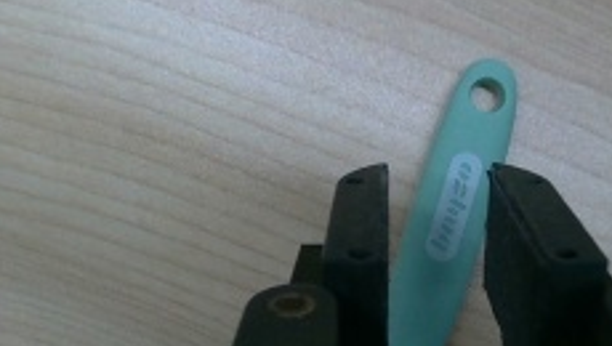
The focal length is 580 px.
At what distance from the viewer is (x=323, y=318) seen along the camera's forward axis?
0.07 metres

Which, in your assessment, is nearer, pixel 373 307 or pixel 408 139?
pixel 373 307

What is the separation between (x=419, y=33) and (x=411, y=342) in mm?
72

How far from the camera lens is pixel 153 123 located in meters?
0.14

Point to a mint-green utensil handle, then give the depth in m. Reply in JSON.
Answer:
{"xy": [453, 216], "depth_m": 0.129}

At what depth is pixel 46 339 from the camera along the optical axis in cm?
14.3

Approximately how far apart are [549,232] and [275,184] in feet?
0.24

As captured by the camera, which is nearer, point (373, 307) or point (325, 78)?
point (373, 307)

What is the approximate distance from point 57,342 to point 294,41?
0.292 feet

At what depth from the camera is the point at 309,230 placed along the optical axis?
0.14m

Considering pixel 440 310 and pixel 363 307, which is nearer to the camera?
pixel 363 307

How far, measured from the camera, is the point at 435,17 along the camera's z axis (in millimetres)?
134

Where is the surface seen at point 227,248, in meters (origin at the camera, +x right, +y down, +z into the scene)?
(-0.018, 0.018, 0.139)

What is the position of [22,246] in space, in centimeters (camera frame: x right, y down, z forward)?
(-6.5, 1.7, 14.4)

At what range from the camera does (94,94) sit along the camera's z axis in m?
0.14

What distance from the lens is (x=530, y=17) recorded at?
131mm

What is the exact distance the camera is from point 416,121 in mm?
134

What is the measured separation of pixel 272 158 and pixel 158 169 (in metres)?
0.03
